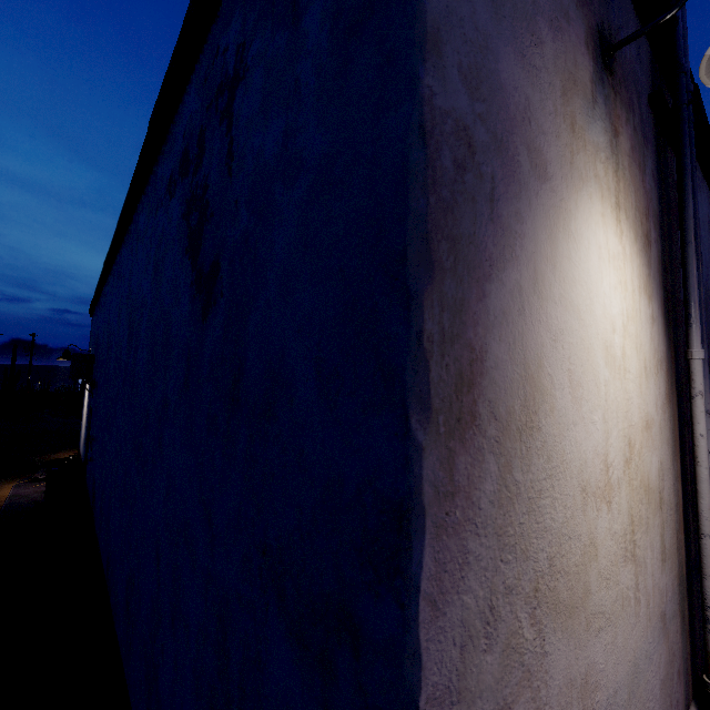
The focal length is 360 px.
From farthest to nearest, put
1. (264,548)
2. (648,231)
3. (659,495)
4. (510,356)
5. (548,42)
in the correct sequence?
(648,231) > (659,495) > (548,42) > (264,548) > (510,356)

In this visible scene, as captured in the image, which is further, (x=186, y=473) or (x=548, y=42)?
(x=186, y=473)

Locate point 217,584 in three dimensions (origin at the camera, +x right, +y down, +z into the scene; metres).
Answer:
(-0.49, 0.81, 1.26)

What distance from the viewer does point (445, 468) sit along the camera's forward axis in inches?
26.2

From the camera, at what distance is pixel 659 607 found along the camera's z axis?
154 cm

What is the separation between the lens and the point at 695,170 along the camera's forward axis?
6.75ft

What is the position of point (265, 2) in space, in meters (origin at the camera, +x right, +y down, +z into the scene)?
(-0.34, -1.35, 1.36)

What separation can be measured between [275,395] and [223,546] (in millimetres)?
637

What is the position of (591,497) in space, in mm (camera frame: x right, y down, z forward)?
(745, 448, 1116)

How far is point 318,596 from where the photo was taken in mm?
792

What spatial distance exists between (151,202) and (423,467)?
12.0 ft

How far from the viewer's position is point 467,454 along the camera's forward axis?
71 centimetres

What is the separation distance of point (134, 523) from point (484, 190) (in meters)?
3.07

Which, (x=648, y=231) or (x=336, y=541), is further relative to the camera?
(x=648, y=231)

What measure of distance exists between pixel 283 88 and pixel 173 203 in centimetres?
164

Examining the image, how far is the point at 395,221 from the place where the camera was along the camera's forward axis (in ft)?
2.29

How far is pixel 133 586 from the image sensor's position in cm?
244

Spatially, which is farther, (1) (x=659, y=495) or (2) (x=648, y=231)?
(2) (x=648, y=231)

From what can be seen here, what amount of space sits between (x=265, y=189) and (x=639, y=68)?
2.12m

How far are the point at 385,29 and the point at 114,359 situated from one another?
5.10 metres

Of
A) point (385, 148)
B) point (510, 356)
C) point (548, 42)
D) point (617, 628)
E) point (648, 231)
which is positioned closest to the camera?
point (385, 148)

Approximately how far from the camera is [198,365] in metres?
1.67

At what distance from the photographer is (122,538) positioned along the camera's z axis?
9.75ft
